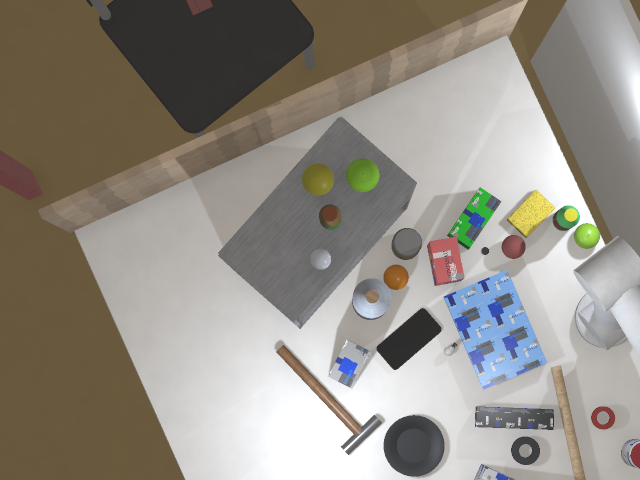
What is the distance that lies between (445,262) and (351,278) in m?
0.265

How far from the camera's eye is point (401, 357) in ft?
14.860

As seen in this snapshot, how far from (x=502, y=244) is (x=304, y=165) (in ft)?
2.462

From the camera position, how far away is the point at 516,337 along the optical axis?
4.508m

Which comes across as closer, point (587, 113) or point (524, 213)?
point (524, 213)

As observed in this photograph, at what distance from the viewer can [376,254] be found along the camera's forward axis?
4.555 m

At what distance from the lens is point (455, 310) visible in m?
4.514

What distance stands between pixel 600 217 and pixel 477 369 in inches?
44.79

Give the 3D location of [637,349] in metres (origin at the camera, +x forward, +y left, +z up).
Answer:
(4.024, -0.668, -0.230)

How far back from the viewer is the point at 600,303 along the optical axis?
13.048 ft

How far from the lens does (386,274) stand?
4505mm

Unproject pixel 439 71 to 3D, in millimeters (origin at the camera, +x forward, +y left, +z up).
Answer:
(4583, -286, 404)

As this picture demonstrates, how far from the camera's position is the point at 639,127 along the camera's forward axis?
444.5 centimetres

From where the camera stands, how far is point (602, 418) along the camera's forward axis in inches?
178.02

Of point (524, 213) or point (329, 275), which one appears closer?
point (329, 275)

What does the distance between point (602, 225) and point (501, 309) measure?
3.498 feet

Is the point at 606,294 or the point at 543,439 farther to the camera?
the point at 543,439
